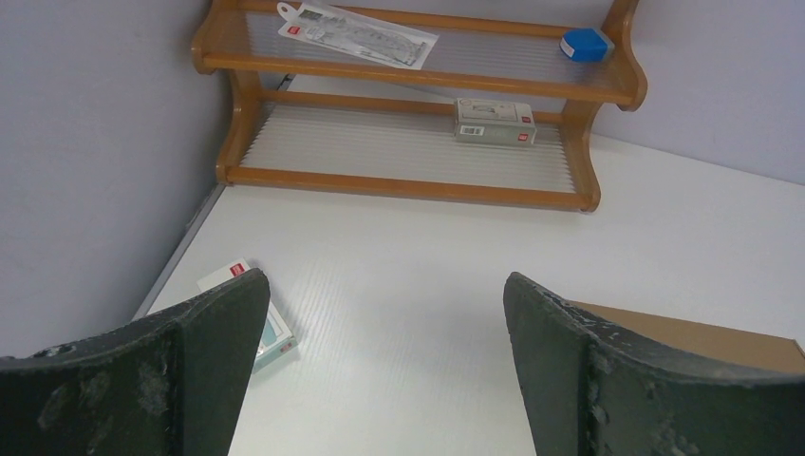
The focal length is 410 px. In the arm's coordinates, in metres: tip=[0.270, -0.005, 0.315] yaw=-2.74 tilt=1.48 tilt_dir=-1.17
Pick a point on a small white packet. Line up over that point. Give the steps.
Small white packet: at (381, 42)
Where the gripper would land: (363, 421)
Offset right in the image ~ -0.008 m, after correcting for the viewing angle (in raw pixels, the point is right of the landing spot)
Offset up in the image ~ 0.382 m
Image right, in the arm's axes = (cos(yaw), sin(yaw)) = (cos(-2.74), sin(-2.74)) = (-0.920, -0.391)
Image up, in the arm's axes = (-sin(yaw), cos(yaw)) = (0.391, -0.920)
Move = offset right * image right + offset up * image up = -0.008 * (-0.920, -0.391) + 0.382 * (0.391, -0.920) = (0.157, -0.348) m
Goal = tip + move = (0.270, -0.005) + (0.157, -0.348) = (0.427, -0.353) m
Length of the move = sqrt(0.157**2 + (-0.348)**2) = 0.382 m
Lined up before moving (within 0.02 m)? 0.382 >= 0.02, so no
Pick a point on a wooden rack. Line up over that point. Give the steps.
Wooden rack: at (238, 43)
Where the gripper would land: (363, 421)
Offset right in the image ~ -0.168 m
Offset up in the image ~ 0.359 m
Image right, in the arm's axes = (cos(yaw), sin(yaw)) = (cos(-2.74), sin(-2.74)) = (-0.920, -0.391)
Image up, in the arm's axes = (-sin(yaw), cos(yaw)) = (0.391, -0.920)
Move = offset right * image right + offset up * image up = -0.168 * (-0.920, -0.391) + 0.359 * (0.391, -0.920) = (0.295, -0.265) m
Goal = tip + move = (0.270, -0.005) + (0.295, -0.265) = (0.565, -0.270) m
Length of the move = sqrt(0.295**2 + (-0.265)**2) = 0.397 m
Lined up before moving (within 0.02 m)? 0.397 >= 0.02, so no
